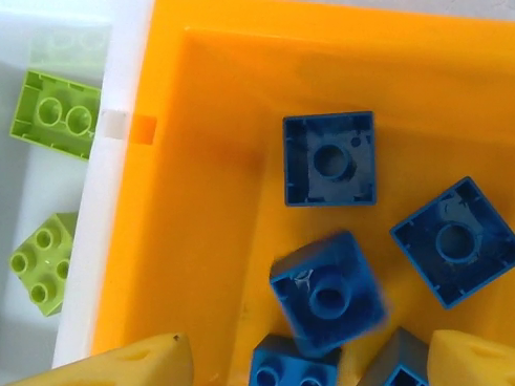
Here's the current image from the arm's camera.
Is a 0.09 meters forward movement of the gripper going to undershoot the small blue studded plastic brick at pixel x=457, y=241 with the fingertips? Nope
Should the robot shift its gripper right or left to close the space between the gripper and the small blue studded plastic brick at pixel x=457, y=241? Right
Consider the square blue brick at pixel x=329, y=149. Is the small blue studded plastic brick at pixel x=457, y=241 to its right or its left in the image? Right
Would the gripper's fingertips be past the lime green lego at pixel x=40, y=262 after a 0.17 meters push forward? Yep
Would the lime green lego at pixel x=40, y=262 need to be nudged right or left to be horizontally centred in the image? Right
Image-space vertical direction needed to move the square blue brick at pixel x=329, y=149 onto the small blue studded plastic brick at pixel x=457, y=241: up or down? Down
